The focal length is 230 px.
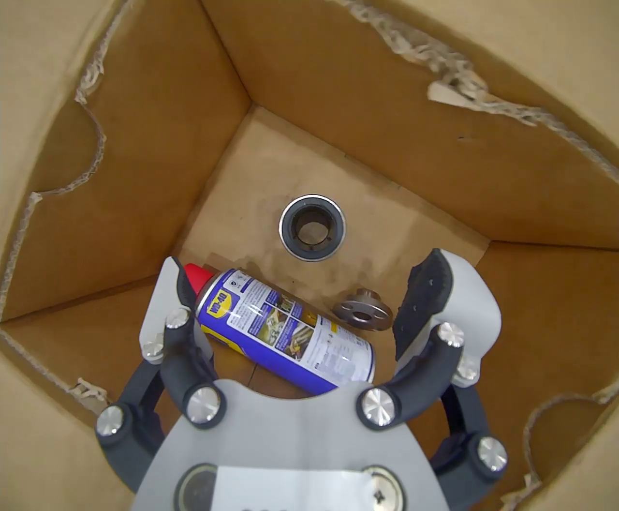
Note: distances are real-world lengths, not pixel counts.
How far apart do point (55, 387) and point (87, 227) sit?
0.307 feet

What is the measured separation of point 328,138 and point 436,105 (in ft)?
0.422

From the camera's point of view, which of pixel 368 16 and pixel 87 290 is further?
pixel 87 290

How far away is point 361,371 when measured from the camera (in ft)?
0.623

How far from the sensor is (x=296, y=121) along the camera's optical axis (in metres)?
0.227

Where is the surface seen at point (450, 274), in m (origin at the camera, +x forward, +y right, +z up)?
(0.080, 0.054, -0.009)

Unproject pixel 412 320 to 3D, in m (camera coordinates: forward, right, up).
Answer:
(0.087, 0.043, -0.027)

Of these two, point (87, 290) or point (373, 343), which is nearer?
point (87, 290)

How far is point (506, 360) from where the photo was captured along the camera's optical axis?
15.0cm

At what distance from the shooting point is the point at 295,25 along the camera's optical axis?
10.8cm

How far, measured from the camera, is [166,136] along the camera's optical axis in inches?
6.40

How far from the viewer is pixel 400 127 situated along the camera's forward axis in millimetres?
142

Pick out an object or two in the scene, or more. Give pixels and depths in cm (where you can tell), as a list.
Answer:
- box (339,97): 14.8 cm
- spray can (285,328): 19.3 cm
- metal ring (312,227)
- flange (361,313): 21.6 cm

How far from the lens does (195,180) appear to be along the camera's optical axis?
8.86 inches

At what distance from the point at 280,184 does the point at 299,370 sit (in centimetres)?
17.7

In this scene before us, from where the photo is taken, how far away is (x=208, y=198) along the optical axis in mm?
249

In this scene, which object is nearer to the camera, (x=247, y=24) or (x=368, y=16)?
(x=368, y=16)

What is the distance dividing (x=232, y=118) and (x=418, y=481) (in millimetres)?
266
